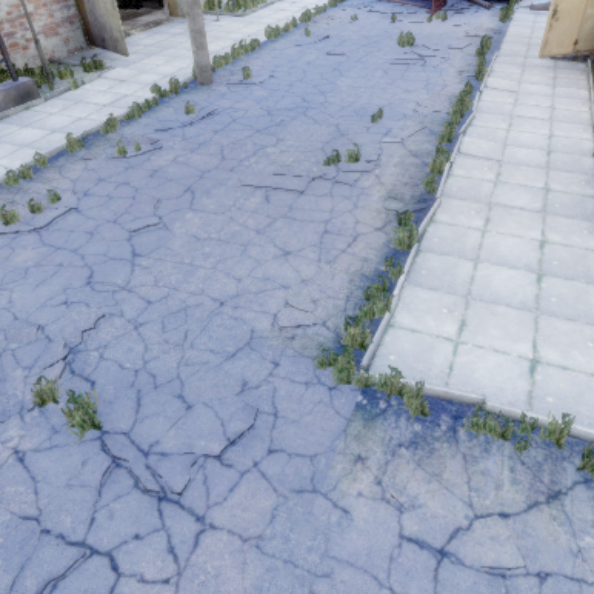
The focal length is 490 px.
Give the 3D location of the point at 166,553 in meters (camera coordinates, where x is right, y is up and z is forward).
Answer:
(-1.23, -2.45, 4.86)

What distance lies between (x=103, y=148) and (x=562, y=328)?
10.8 meters

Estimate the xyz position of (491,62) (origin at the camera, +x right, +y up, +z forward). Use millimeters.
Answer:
(6663, 7991, 16210)

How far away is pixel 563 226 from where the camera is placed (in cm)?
875

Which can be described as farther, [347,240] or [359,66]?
[359,66]

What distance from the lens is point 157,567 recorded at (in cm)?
477

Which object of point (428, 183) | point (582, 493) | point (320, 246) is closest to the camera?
point (582, 493)

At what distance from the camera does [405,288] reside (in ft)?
25.1

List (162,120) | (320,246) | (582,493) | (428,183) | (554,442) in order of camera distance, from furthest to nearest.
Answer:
1. (162,120)
2. (428,183)
3. (320,246)
4. (554,442)
5. (582,493)

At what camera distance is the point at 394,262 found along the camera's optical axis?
26.8ft

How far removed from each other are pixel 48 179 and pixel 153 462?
313 inches

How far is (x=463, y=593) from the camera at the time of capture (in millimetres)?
4396

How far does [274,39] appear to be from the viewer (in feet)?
65.5

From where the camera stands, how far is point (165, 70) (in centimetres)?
1707

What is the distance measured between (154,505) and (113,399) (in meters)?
1.57

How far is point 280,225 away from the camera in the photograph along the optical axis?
921cm

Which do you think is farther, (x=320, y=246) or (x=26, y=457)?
(x=320, y=246)

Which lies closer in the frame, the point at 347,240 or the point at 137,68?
the point at 347,240

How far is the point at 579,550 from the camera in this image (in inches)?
181

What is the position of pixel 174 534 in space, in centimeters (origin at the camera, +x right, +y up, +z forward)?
(-119, -234, 499)

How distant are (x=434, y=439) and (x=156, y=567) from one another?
10.3 feet

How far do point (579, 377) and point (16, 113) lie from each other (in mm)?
15355

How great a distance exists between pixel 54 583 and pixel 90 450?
1.39 m
